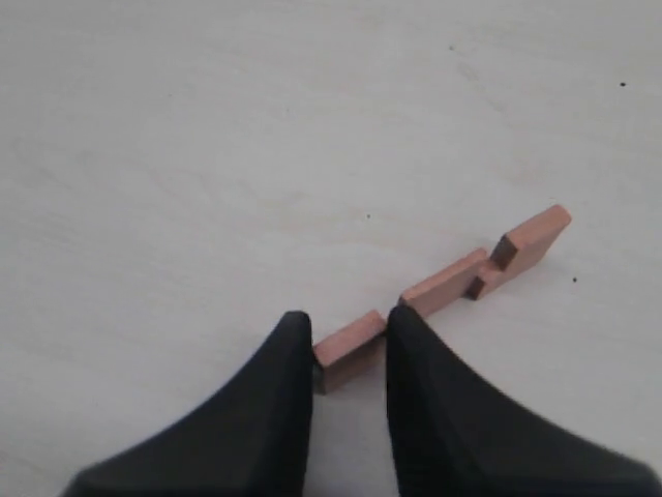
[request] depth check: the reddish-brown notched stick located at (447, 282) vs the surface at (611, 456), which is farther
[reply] reddish-brown notched stick located at (447, 282)
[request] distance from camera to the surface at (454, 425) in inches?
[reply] 2.7
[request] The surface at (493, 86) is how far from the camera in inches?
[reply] 7.6
